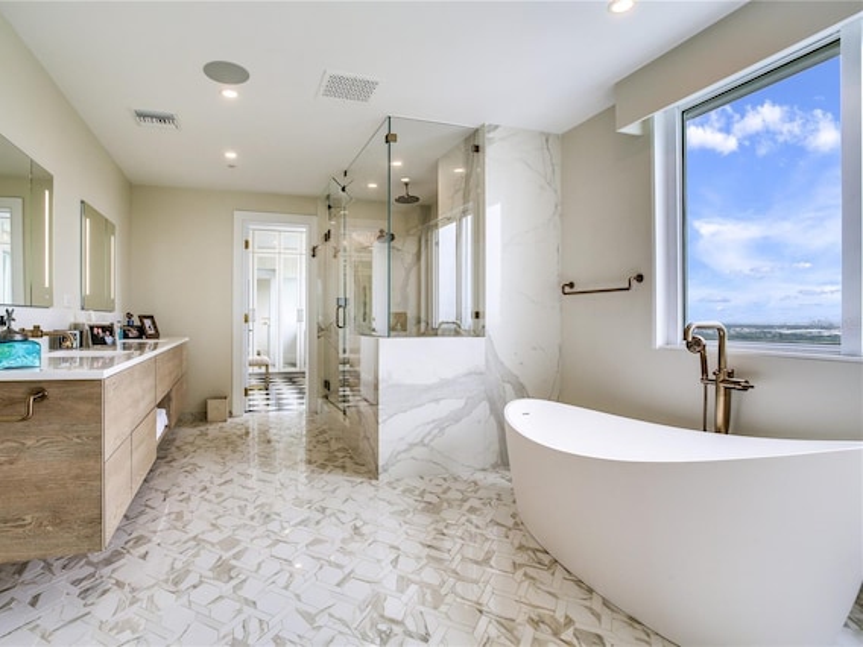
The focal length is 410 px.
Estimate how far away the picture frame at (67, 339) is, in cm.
231.3
